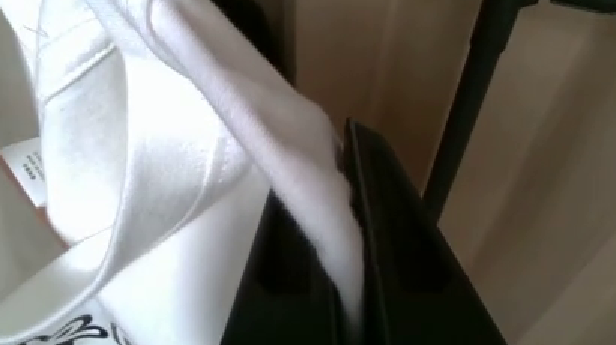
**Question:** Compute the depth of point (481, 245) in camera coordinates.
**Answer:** Approx. 68.1 cm.

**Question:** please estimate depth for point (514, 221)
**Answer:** Approx. 62.0 cm.

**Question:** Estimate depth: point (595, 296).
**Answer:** Approx. 64.8 cm.

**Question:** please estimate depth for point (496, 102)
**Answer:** Approx. 51.0 cm.

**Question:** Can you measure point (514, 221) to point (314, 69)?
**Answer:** Approx. 31.6 cm.

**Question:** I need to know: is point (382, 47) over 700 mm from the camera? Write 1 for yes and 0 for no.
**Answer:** 0

